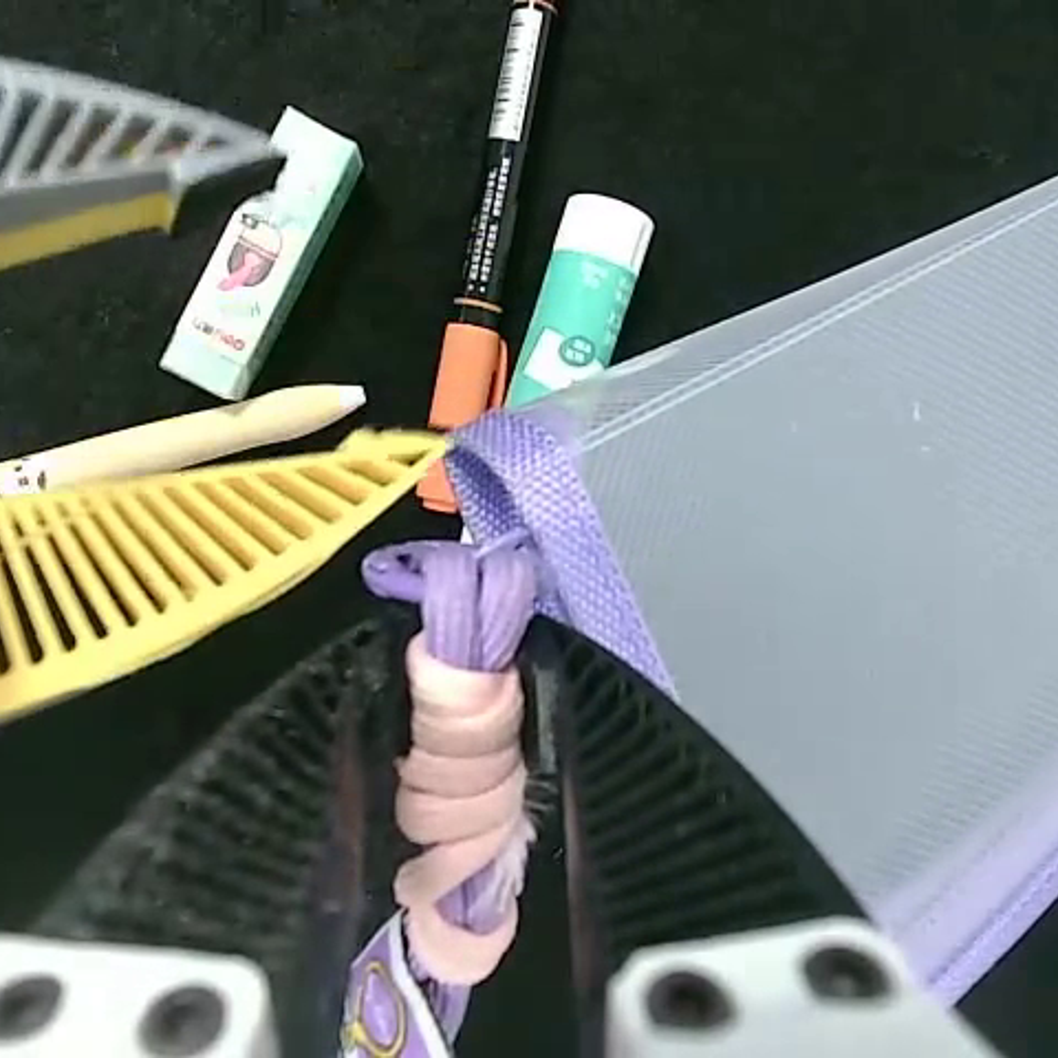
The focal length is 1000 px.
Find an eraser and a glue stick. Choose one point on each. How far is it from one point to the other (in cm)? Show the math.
Eraser: pixel (263, 252), depth ~ 21.1 cm
Glue stick: pixel (578, 298), depth ~ 21.3 cm
Difference in the image plane ~ 6.7 cm
Depth difference = 21.3 - 21.1 = 0.2 cm
Total distance = sqrt(difference in the image plane**2 + depth difference**2) = sqrt(6.7**2 + 0.2**2) = 6.7 cm
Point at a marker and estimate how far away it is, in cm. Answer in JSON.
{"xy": [492, 199], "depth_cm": 22.0}
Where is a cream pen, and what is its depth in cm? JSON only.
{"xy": [162, 452], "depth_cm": 21.5}
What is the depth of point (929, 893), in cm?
18.1
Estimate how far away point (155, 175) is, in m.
0.128
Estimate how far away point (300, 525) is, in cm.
11.7
